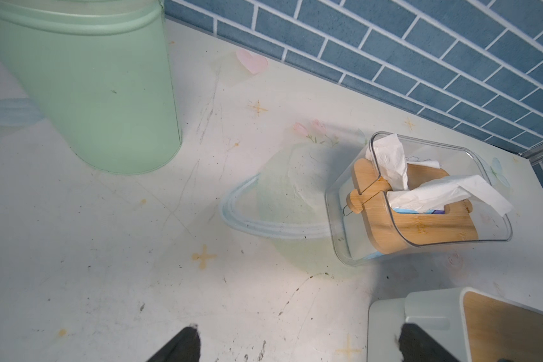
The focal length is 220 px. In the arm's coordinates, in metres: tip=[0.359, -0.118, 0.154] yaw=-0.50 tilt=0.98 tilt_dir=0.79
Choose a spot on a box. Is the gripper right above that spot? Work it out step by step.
Box: at (385, 333)
Going straight down, the gripper lands at: (244, 323)
Error right in the picture ≈ 0.144 m
Error up in the picture ≈ -0.010 m
Picture right, in the arm's axes = (cos(yaw), sin(yaw)) = (cos(-0.50), sin(-0.50)) = (0.878, -0.479)
Picture up, in the arm's axes = (-sin(yaw), cos(yaw)) = (0.479, 0.878)
Move = error right · picture right + error up · picture up = 0.144 · (0.878, -0.479) + (-0.010) · (0.479, 0.878) = (0.122, -0.078) m
New position = tip + move = (0.359, -0.118) + (0.122, -0.078) = (0.481, -0.196) m
Distance to move = √(0.122² + (-0.078)²) = 0.145 m
Lined up (within 0.02 m)? 0.145 ≥ 0.02, so no
